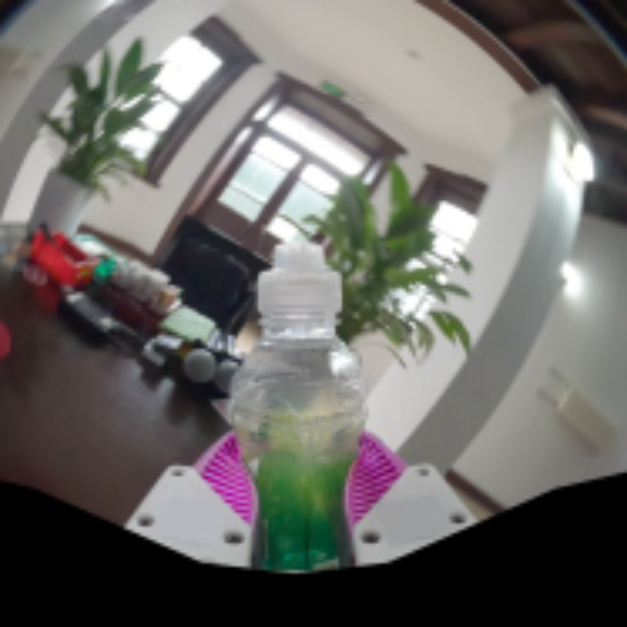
The distance between the lens and the cluttered table at column 72, row 330 is 1.0 ft.
The spot at pixel column 450, row 162 and the spot at pixel column 461, row 316 differ in depth, and the closer of them is the spot at pixel column 461, row 316.
In this image, the depth of the spot at pixel column 102, row 290 is roughly 1.4 ft.
Along the viewing axis, the spot at pixel column 112, row 236 lies beyond the spot at pixel column 172, row 72 by 2.3 ft.
Of the two, the spot at pixel column 196, row 165 and the spot at pixel column 541, row 377, the one nearest the camera is the spot at pixel column 541, row 377.
Straight-line distance, the spot at pixel column 461, row 316 to the cluttered table at column 72, row 330: 4.4 ft.
